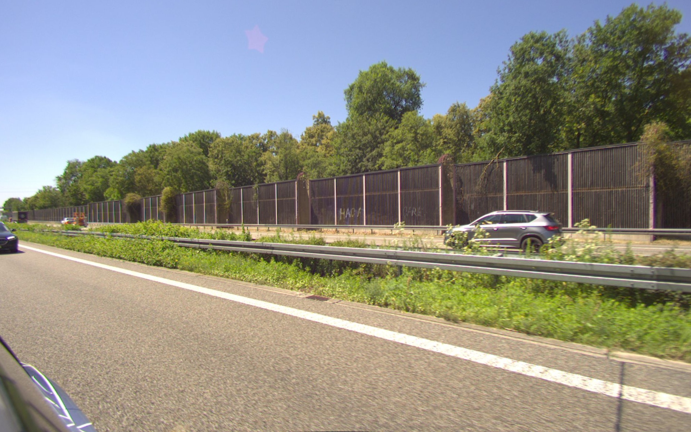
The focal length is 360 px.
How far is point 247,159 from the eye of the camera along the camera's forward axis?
2718 inches

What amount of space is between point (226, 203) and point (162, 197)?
56.0ft

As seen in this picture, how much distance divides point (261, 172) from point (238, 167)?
441 cm

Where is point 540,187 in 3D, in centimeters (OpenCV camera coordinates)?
(1319, -179, 2368)

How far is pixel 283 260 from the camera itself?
9.76 m

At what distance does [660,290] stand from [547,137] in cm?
2225

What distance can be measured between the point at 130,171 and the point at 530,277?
86930mm

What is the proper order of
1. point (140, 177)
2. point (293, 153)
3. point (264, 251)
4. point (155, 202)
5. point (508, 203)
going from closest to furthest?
1. point (264, 251)
2. point (508, 203)
3. point (293, 153)
4. point (155, 202)
5. point (140, 177)

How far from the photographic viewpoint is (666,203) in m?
20.2

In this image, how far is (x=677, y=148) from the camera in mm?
19660

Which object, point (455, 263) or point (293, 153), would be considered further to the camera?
point (293, 153)

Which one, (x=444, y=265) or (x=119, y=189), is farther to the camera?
(x=119, y=189)

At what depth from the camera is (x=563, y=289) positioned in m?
5.72

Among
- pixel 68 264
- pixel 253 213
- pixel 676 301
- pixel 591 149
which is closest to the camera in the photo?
pixel 676 301

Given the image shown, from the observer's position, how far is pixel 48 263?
12607 millimetres

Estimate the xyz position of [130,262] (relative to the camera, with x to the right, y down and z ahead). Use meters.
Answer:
(-7.56, 1.68, 12.97)

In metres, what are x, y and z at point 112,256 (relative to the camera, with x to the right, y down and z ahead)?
(-9.15, 1.62, 14.41)

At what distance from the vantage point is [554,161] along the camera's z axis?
23.0m

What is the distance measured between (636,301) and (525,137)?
22935 millimetres

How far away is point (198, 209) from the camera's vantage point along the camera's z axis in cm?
5284

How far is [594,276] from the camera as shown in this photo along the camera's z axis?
5.20m

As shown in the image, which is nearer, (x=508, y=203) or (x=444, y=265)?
(x=444, y=265)

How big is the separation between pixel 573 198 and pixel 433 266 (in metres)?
20.0
